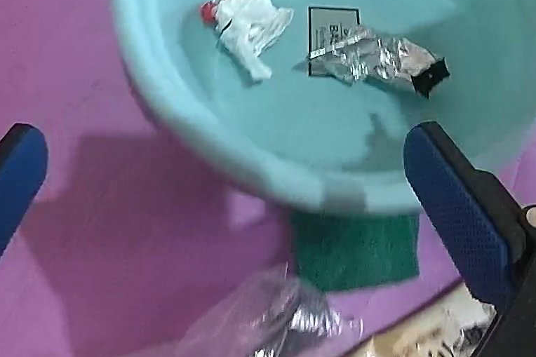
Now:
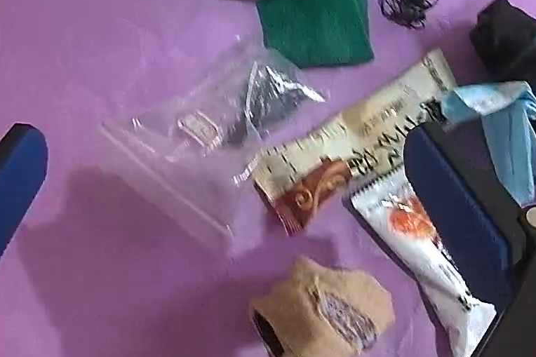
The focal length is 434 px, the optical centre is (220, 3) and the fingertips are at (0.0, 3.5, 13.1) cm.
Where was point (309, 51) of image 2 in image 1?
[345, 274]
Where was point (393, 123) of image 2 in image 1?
[427, 350]
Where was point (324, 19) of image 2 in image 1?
[368, 236]
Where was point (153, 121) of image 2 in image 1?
out of view
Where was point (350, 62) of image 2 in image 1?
[390, 279]
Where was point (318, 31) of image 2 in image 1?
[358, 249]
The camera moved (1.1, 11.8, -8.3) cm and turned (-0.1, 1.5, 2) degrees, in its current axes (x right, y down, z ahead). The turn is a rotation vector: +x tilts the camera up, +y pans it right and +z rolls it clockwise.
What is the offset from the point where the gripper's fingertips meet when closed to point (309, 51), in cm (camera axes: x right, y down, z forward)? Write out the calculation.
In image 1: (345, 274)
Lens distortion: too large to triangulate
Depth by eye: about 28.6 cm
Right of the camera = (x - centre x) * depth / focal length = (309 - 220) * 28.6 / 434 = 5.9 cm
Down from the camera = (y - centre y) * depth / focal length = (51 - 3) * 28.6 / 434 = 3.2 cm
From the fingertips = (right, down, depth) - fingertips = (5.9, 3.2, 28.6) - (0.0, 3.5, 13.1) = (5.9, -0.3, 15.5) cm
Between the fingers? no
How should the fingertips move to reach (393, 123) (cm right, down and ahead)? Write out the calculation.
In image 1: (427, 350)
Lens distortion: too large to triangulate
Depth by eye: about 25.4 cm
Right of the camera: about 11.0 cm
Down from the camera: about 7.6 cm
From the fingertips = (right, down, depth) - fingertips = (11.0, 7.6, 25.4) - (0.0, 3.5, 13.1) = (11.0, 4.1, 12.3) cm
Between the fingers? no
